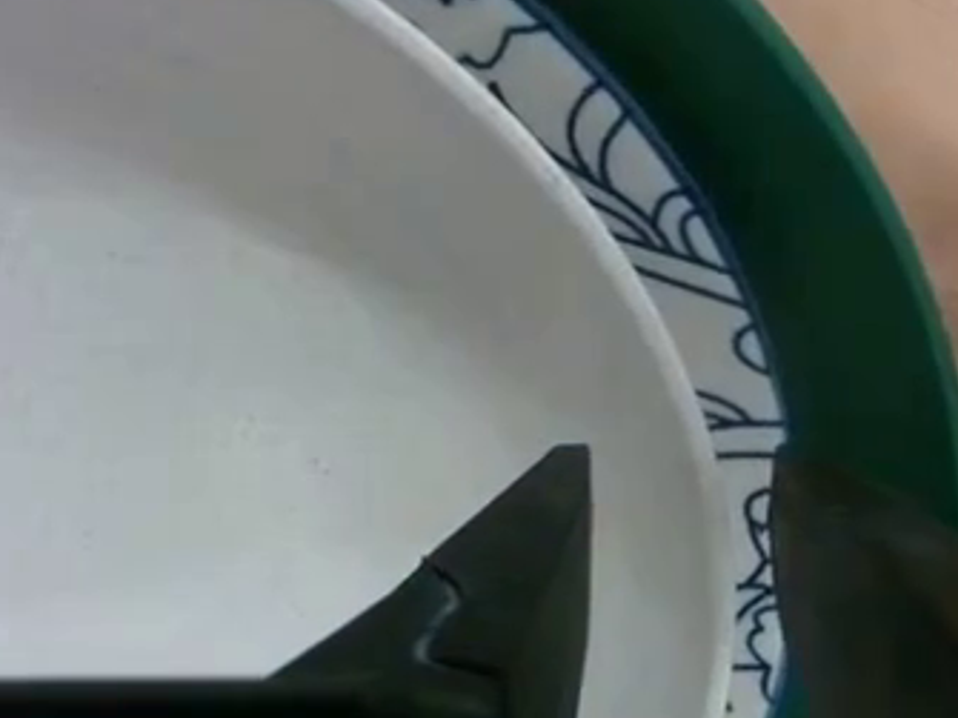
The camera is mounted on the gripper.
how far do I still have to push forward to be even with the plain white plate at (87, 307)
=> 26 mm
